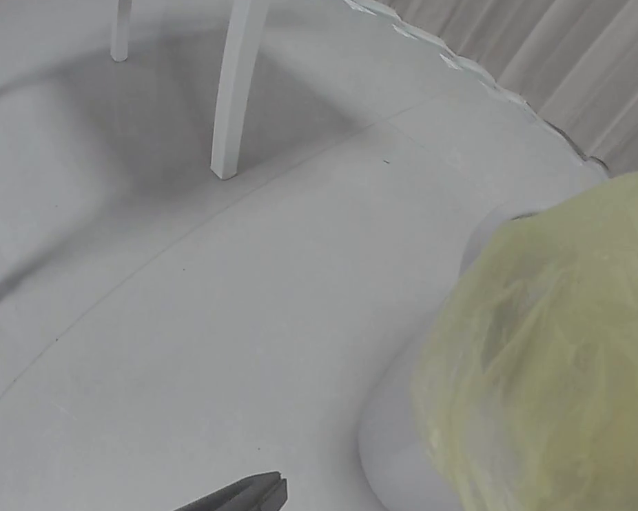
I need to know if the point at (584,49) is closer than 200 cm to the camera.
Yep
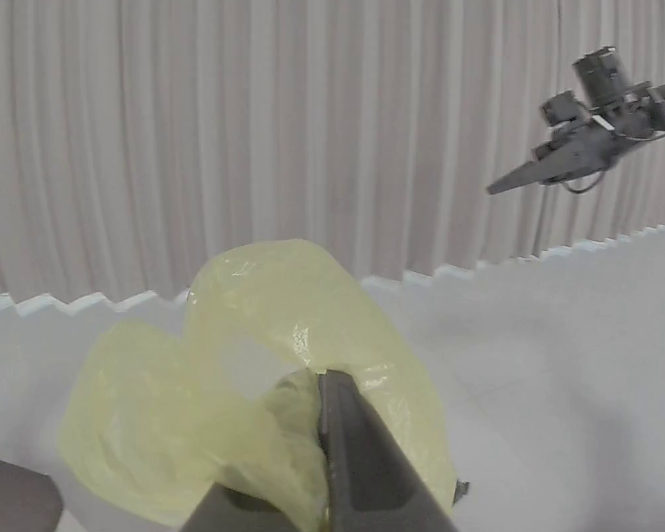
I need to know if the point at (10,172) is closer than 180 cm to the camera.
Yep
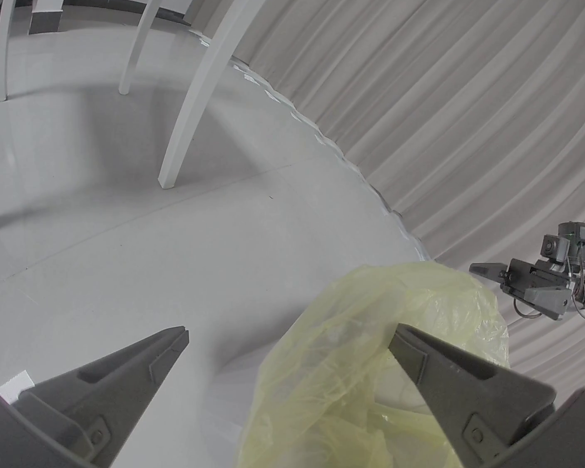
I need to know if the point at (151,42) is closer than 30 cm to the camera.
Nope
